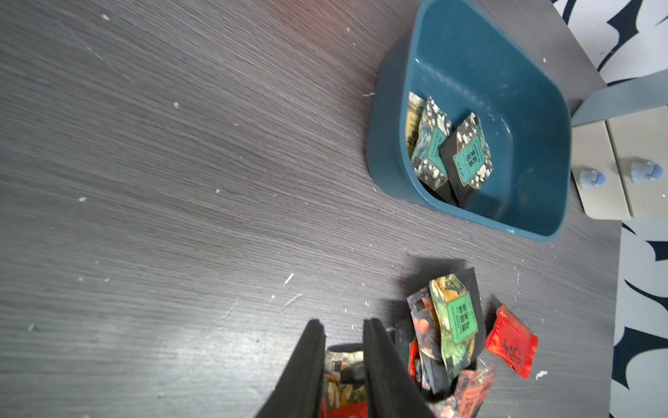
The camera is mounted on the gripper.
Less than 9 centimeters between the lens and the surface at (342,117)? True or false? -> false
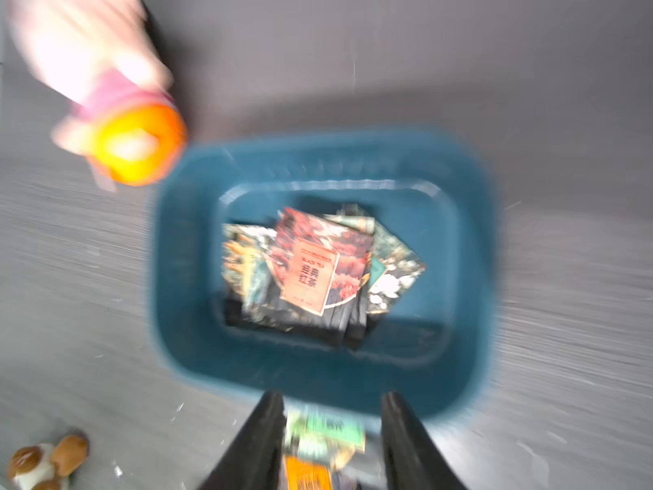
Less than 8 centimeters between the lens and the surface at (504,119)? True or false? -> false
